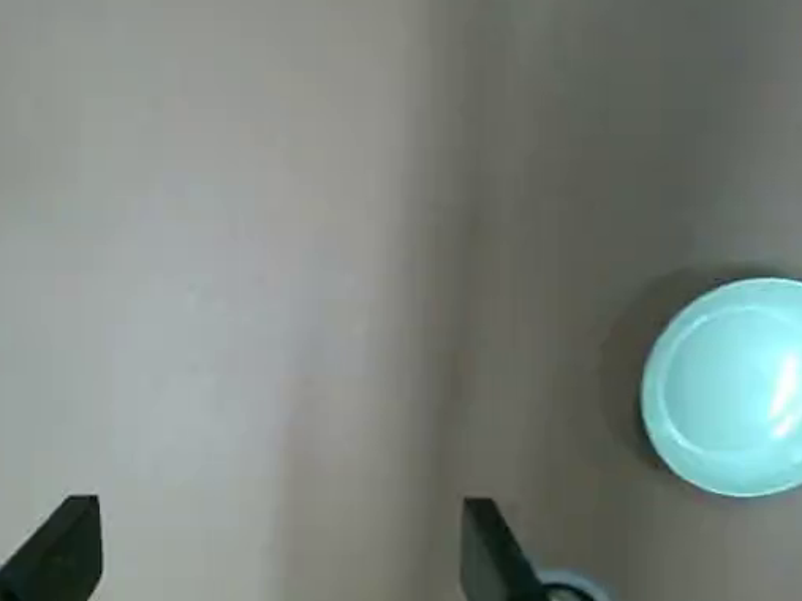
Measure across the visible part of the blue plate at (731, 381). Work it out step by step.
Real span ≈ 19.2 cm
Edges: (730, 283), (730, 495)
Apparent span = 495 − 283 = 212 px
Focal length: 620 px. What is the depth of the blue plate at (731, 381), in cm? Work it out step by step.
Distance = focal length × real span ÷ apparent span = 620 × 19.2 ÷ 212 = 56.2 cm
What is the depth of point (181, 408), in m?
0.575
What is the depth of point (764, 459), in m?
0.552
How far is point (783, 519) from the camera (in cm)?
58.3
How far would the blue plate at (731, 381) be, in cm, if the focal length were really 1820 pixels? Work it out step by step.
Distance = focal length × real span ÷ apparent span = 1820 × 19.2 ÷ 212 = 164.8 cm
